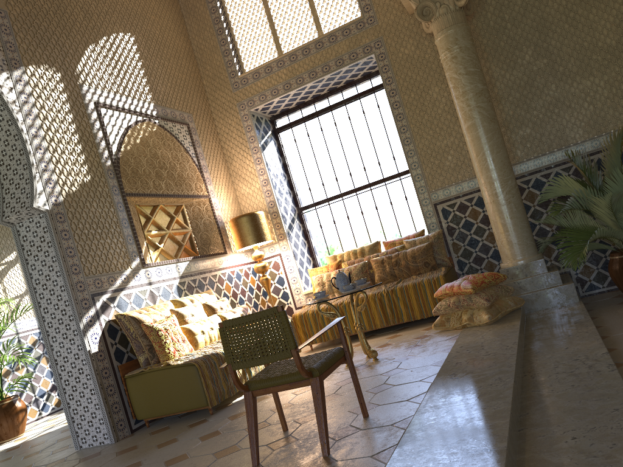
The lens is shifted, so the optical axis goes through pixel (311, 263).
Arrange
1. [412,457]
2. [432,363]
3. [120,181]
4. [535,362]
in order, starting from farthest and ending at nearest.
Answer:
[120,181]
[432,363]
[535,362]
[412,457]

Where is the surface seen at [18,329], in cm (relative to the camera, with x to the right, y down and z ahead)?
(-639, 143, 1174)

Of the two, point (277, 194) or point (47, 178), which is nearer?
point (47, 178)

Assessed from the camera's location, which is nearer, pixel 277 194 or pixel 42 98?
pixel 42 98

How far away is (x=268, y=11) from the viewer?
1109 centimetres

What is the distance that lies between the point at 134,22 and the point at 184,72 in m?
1.41

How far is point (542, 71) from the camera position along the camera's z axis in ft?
29.8

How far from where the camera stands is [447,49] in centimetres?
877

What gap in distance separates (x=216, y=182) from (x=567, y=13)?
273 inches

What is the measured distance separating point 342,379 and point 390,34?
6648mm

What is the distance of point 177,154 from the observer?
993cm

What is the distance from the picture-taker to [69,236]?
7138mm

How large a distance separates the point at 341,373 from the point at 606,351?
10.2 ft

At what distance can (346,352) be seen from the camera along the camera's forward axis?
4.81 m

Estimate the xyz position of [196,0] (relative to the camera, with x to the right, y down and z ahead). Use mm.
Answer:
(-2433, -5575, 11427)

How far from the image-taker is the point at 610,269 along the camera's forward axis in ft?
25.5

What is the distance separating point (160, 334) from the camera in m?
7.16

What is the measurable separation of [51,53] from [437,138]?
6.44 m

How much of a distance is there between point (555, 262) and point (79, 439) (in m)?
7.94

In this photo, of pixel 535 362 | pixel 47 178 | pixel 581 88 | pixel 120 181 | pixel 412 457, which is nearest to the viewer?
pixel 412 457

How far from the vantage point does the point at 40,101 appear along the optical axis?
734 cm

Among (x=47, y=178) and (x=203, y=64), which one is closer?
(x=47, y=178)

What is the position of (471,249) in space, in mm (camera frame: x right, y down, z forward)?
(2908, -265, 9809)
